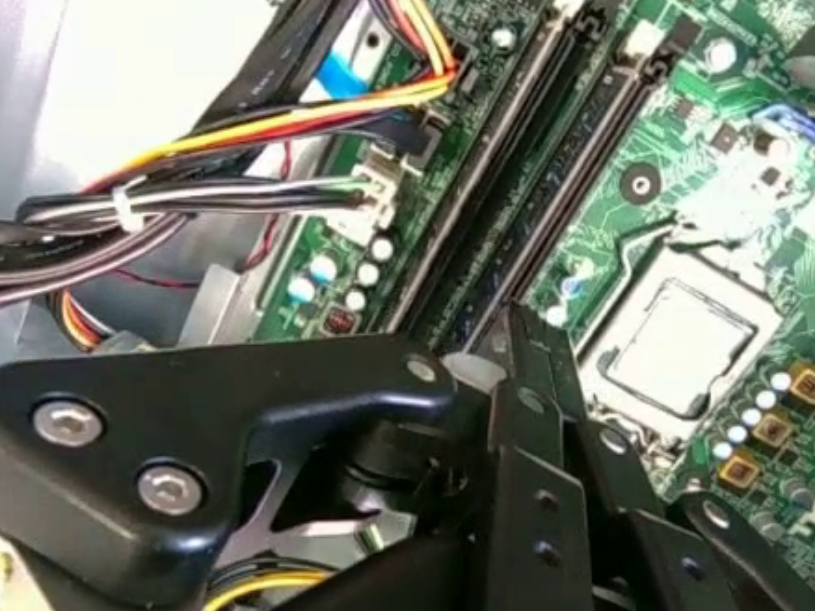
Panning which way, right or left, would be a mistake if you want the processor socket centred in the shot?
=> Left.
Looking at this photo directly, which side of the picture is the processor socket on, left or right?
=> Right.
